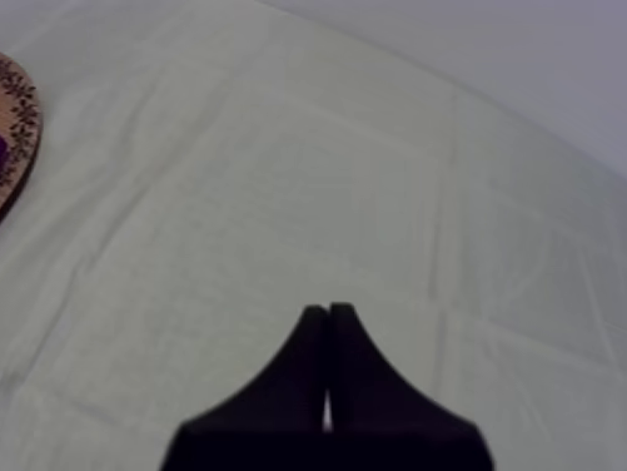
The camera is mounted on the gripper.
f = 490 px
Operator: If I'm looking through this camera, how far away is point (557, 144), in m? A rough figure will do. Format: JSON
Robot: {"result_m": 0.58}
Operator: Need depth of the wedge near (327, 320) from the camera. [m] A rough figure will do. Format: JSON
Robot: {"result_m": 0.10}
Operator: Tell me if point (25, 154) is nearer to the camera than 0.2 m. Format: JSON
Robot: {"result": false}
